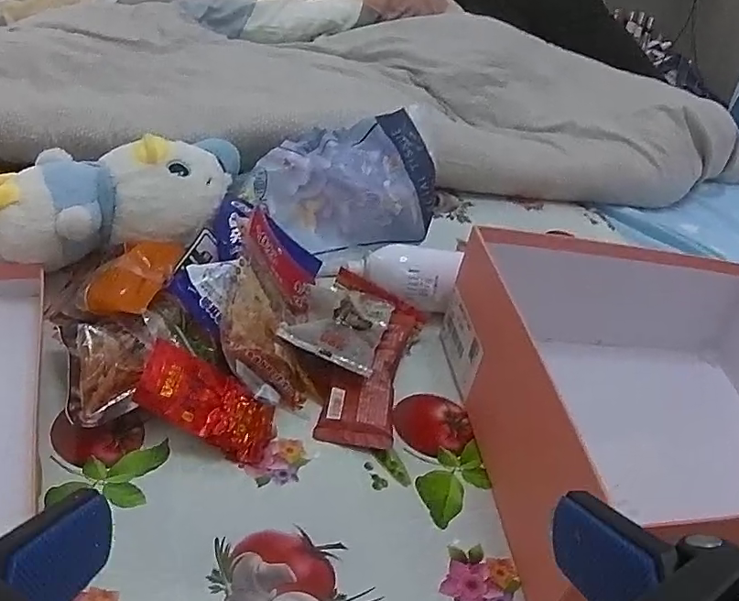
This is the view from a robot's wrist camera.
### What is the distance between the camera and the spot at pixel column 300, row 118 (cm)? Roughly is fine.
roughly 75 centimeters

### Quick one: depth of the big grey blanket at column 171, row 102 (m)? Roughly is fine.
roughly 0.74 meters

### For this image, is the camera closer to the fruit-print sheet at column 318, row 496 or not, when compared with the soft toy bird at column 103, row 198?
yes

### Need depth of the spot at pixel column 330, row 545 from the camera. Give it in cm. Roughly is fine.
roughly 43 centimeters

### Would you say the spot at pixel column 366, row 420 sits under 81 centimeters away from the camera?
yes

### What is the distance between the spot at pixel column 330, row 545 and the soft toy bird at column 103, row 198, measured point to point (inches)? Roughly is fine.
roughly 14 inches

